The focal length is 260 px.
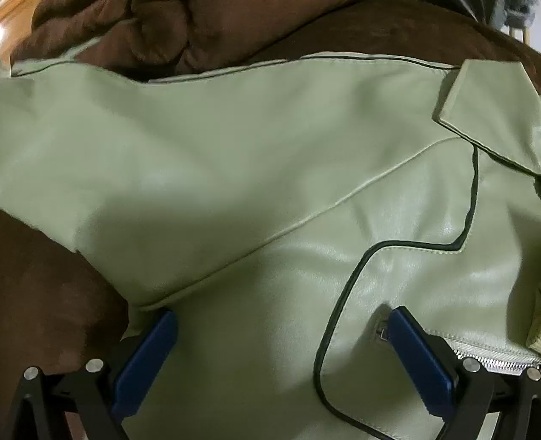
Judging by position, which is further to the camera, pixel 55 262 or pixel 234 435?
pixel 55 262

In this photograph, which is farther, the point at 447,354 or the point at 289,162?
the point at 289,162

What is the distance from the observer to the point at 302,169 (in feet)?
0.402

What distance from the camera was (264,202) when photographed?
0.118 meters

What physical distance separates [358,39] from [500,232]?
0.222m

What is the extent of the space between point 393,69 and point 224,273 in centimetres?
18.5

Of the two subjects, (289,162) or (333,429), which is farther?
(289,162)

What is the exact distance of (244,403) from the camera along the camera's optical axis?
9.4cm

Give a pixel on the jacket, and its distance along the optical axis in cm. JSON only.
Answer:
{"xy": [239, 173], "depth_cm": 12.6}

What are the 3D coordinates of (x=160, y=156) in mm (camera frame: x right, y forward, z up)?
(-60, 132, 35)

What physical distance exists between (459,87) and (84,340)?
29.7cm

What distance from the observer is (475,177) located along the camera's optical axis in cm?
10.3

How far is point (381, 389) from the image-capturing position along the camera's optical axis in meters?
0.087

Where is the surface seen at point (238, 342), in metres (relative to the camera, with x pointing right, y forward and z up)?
(-0.015, 0.107, -0.054)

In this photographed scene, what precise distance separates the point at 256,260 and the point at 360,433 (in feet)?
0.305

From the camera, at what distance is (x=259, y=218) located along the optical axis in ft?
0.387

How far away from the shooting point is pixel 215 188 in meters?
0.123

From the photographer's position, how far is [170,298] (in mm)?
115
